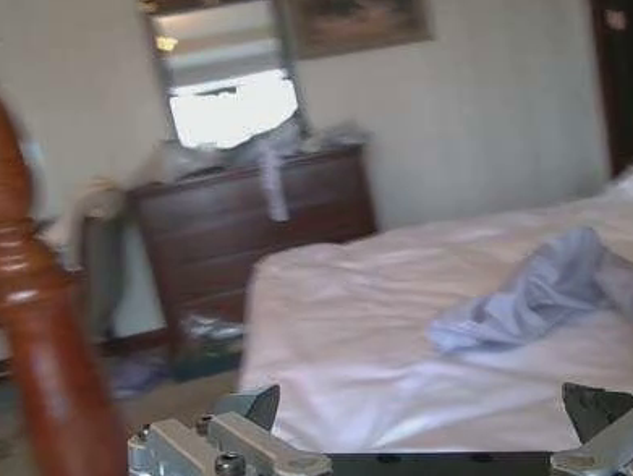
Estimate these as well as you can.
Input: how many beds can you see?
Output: just one
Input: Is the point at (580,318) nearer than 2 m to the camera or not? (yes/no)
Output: yes
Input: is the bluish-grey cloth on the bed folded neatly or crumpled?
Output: crumpled
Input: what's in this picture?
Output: a bedroom with a bed covered in pale bedding, a bluish-grey cloth lying on it, and a dark wooden dresser with a mirror against the wall.
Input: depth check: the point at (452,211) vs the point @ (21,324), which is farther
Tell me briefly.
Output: Looks like the point at (452,211).
